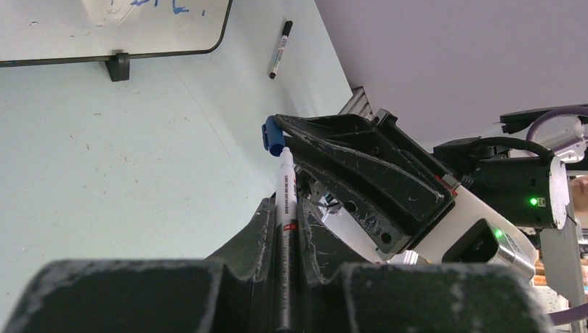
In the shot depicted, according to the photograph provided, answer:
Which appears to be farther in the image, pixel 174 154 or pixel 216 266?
pixel 174 154

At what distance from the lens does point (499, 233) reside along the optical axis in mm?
198

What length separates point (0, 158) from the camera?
280mm

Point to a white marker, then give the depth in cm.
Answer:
(285, 196), 13.1 cm

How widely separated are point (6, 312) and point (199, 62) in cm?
35.3

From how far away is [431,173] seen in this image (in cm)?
21.9

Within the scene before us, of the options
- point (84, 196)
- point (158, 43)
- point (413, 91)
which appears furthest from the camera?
point (413, 91)

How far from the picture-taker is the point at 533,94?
0.654 m

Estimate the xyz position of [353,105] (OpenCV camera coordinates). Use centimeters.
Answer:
(15.0, -15.4, 78.3)

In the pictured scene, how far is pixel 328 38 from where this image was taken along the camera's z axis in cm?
74.1

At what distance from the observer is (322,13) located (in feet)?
2.505

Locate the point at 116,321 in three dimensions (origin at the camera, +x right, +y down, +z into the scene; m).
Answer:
(-0.018, 0.015, 0.031)

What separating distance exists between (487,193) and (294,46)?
491 millimetres

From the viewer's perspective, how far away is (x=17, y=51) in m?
0.272

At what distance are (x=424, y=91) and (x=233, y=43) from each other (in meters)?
0.492

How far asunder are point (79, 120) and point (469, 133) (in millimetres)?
797

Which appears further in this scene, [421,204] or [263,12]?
[263,12]

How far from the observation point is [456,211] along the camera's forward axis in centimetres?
21.3
